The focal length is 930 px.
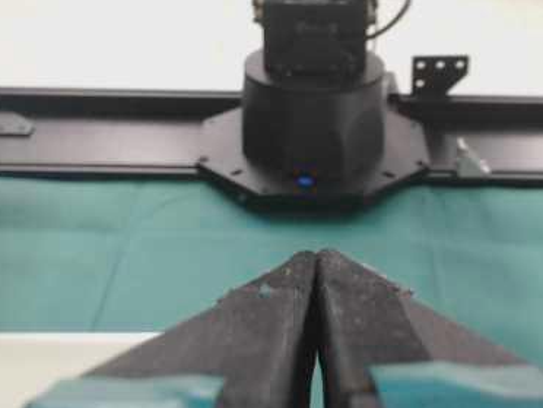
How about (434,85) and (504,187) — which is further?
(434,85)

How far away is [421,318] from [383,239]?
653 mm

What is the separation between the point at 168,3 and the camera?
141.52 inches

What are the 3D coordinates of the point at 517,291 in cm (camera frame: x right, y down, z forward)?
(4.0, 1.4, 14.9)

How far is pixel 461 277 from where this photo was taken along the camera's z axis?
69.1 centimetres

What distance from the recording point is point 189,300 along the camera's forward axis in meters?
0.666

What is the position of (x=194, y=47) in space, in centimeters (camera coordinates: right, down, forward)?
(-25.9, -52.8, 318.2)

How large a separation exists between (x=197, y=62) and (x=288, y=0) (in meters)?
2.356

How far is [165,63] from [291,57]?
92.06 inches

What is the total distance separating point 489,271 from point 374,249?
0.297 feet

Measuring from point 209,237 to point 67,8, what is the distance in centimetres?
300.5

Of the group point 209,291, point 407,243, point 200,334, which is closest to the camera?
point 200,334

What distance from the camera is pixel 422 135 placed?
0.862 meters

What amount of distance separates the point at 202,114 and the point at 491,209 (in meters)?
0.321

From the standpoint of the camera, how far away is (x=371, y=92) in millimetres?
774

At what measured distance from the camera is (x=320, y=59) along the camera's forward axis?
2.522 ft

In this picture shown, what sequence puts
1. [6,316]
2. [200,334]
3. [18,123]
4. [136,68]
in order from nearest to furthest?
[200,334] < [6,316] < [18,123] < [136,68]

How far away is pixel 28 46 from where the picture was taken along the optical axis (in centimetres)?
320.1

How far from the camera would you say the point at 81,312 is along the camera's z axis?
5.59 inches

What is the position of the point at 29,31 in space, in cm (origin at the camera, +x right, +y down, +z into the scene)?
(-85.3, -60.8, 333.9)

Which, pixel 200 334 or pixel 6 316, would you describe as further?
pixel 6 316

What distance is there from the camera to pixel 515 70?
2.962 meters
